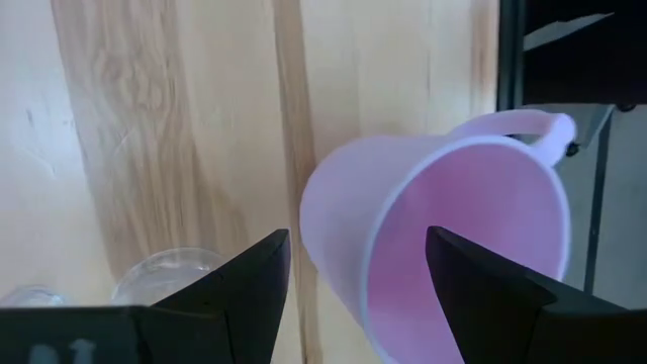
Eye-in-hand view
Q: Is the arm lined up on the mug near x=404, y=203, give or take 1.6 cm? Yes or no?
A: no
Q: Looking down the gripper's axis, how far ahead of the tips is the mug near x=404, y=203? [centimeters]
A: 7.5 cm
